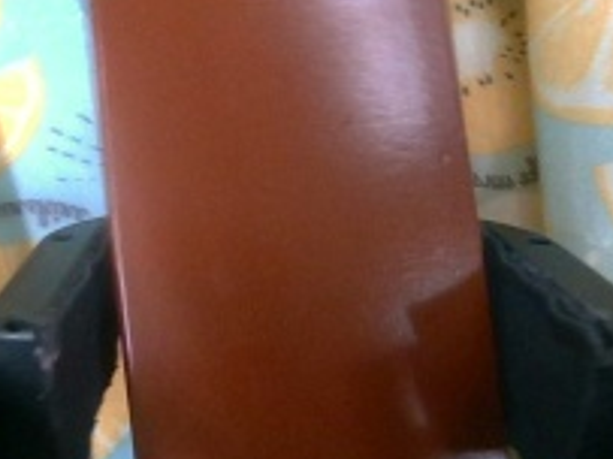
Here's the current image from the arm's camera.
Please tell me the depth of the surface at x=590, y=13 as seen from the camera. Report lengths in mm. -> 106 millimetres
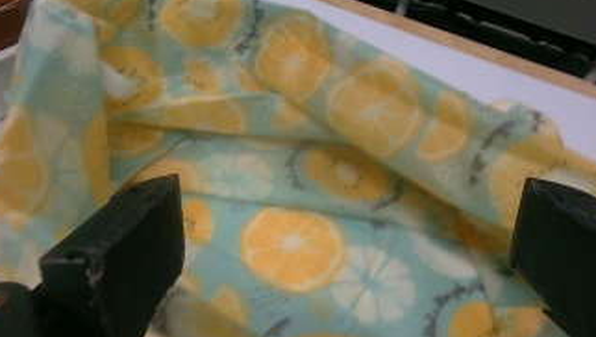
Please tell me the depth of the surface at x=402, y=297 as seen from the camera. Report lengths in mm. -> 188 millimetres
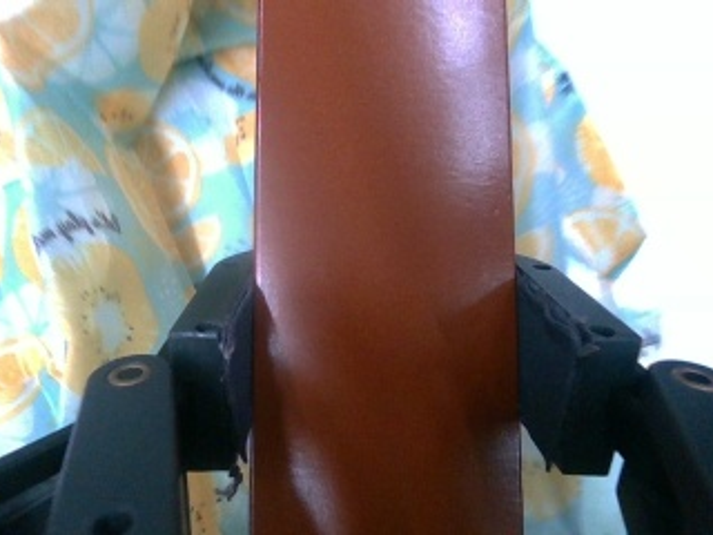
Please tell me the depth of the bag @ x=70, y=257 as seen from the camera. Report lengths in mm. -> 129 millimetres
